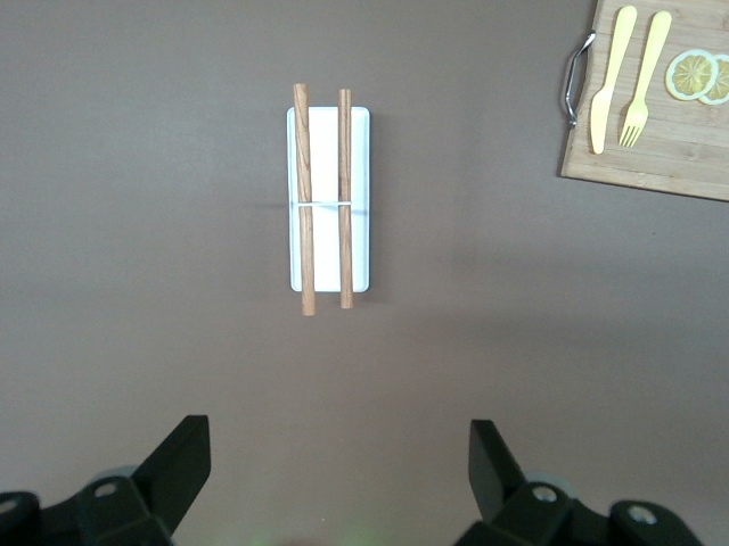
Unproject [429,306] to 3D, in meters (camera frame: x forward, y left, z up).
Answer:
(0.616, -0.086, -0.040)

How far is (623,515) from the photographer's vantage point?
0.097 m

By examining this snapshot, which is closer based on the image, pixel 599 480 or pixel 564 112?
pixel 564 112

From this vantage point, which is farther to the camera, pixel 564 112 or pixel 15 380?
pixel 15 380

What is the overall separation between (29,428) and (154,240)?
0.344 meters

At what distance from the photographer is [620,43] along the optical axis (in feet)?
1.794

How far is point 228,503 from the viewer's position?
2.184 ft

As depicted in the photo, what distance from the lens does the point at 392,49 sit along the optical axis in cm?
55.8

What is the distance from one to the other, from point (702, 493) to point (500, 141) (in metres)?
0.613

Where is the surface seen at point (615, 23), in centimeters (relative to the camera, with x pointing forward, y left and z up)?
(54.5, -30.9, 31.8)

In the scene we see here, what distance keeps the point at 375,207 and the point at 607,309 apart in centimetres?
35.7

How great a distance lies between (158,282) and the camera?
23.91 inches

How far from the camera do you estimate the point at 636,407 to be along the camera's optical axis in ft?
2.108

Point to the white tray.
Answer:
(359, 206)

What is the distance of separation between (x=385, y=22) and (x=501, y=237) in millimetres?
315

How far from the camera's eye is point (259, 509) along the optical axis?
0.668m

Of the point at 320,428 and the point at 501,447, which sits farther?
the point at 320,428

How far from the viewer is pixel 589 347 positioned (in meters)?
0.627
